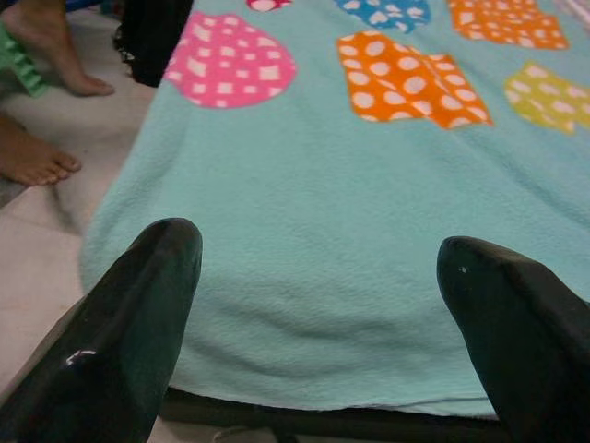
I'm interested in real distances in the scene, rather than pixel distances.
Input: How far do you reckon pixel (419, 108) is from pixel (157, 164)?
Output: 22.0 cm
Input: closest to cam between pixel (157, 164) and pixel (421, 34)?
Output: pixel (157, 164)
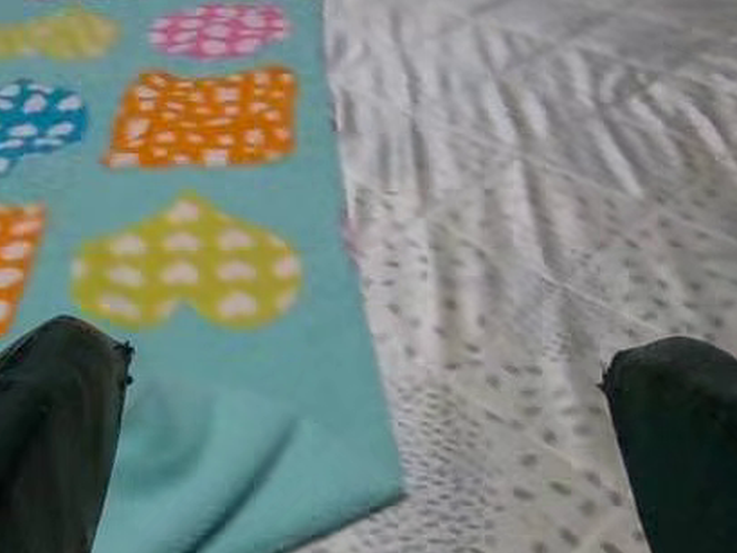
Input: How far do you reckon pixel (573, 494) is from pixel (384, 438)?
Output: 8.0 cm
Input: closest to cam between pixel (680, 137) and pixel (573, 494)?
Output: pixel (573, 494)
